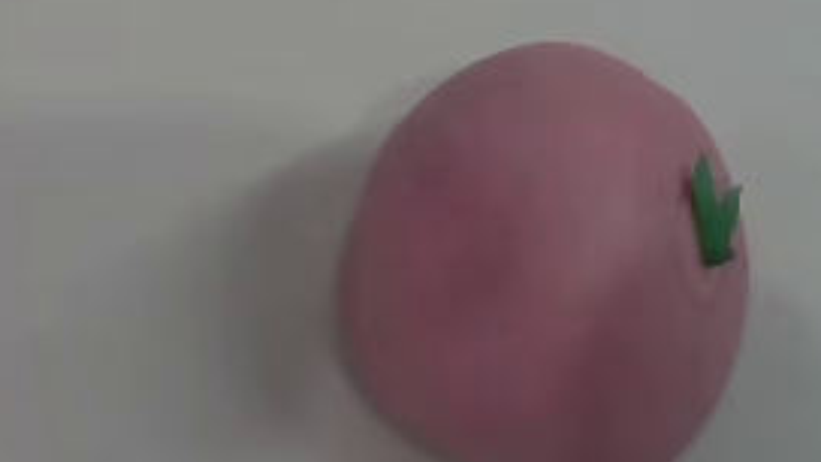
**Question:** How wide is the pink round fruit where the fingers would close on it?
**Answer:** 0.06 metres.

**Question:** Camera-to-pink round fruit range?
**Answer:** 0.24 metres.

